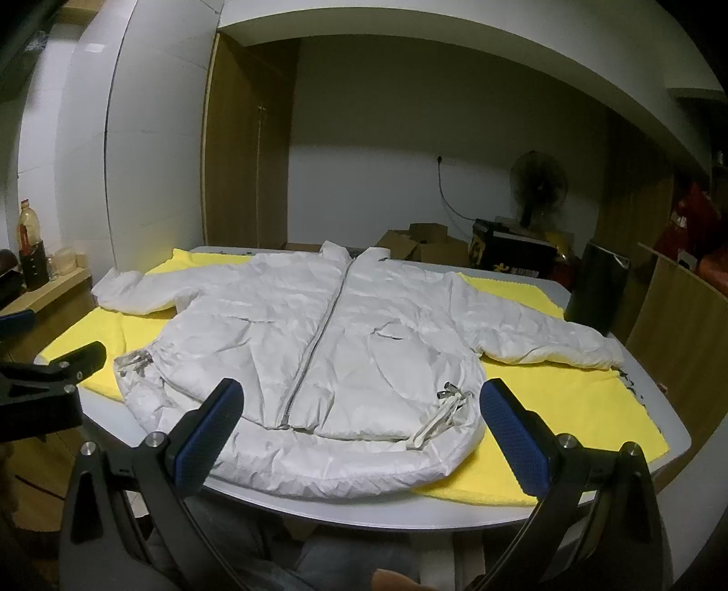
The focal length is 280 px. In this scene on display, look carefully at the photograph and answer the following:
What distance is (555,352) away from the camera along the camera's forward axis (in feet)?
1.361

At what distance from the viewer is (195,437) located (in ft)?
0.224

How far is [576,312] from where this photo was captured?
0.552 meters

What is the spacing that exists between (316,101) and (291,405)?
2070mm

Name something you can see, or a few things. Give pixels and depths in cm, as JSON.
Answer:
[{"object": "tall wooden cabinet", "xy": [245, 150], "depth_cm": 122.0}, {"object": "standing fan", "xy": [538, 181], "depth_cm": 144.9}]

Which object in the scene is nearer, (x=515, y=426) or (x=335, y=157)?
(x=515, y=426)

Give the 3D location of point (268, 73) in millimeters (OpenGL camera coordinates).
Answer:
(-551, 1350, -1178)

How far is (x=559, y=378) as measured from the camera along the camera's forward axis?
392 mm

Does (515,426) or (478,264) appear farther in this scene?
(478,264)

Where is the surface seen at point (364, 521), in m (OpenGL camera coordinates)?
(0.002, -0.214, -0.212)

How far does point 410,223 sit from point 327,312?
4.630 ft

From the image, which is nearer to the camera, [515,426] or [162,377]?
[515,426]

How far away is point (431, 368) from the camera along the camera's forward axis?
0.357 m

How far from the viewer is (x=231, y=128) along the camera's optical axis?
1025 millimetres

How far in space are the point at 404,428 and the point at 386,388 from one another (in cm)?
6.6

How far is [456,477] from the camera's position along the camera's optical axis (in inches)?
9.73

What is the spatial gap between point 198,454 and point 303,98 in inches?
87.38

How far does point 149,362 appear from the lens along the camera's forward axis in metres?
0.316
